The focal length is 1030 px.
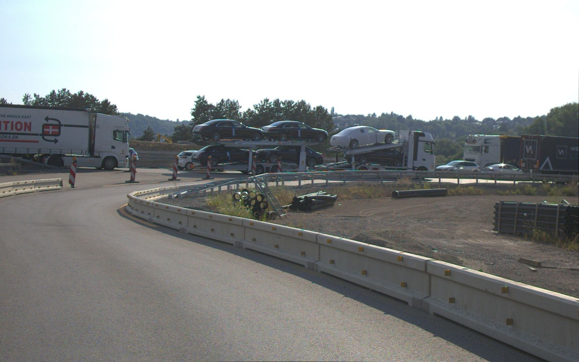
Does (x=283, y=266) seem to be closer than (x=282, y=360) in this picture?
No

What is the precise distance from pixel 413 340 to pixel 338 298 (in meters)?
2.70

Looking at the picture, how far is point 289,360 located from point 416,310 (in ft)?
9.52

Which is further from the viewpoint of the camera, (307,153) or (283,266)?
(307,153)

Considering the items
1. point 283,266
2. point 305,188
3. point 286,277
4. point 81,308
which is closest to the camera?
point 81,308

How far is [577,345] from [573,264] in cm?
1562

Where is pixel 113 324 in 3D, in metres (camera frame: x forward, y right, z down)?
(9.59, -1.61, 1.35)

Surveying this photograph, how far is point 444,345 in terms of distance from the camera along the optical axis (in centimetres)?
858

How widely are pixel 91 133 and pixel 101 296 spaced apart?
58410mm

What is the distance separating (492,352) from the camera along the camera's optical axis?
830 cm

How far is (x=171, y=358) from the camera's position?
26.2 ft

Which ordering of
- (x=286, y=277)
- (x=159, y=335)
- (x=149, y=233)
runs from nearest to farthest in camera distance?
(x=159, y=335), (x=286, y=277), (x=149, y=233)

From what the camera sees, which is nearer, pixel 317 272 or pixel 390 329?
pixel 390 329

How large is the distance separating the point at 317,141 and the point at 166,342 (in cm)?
6820

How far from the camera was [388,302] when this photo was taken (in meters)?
11.2

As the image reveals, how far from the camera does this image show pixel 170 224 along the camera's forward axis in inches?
956

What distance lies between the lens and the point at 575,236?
2820 cm

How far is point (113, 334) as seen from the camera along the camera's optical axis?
915 centimetres

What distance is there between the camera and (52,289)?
40.0 ft

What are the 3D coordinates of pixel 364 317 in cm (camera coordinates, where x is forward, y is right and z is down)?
(1011, 75, 136)

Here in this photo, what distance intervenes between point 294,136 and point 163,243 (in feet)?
188

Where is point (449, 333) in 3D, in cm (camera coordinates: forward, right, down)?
(910, 143, 137)

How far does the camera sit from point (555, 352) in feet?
24.8
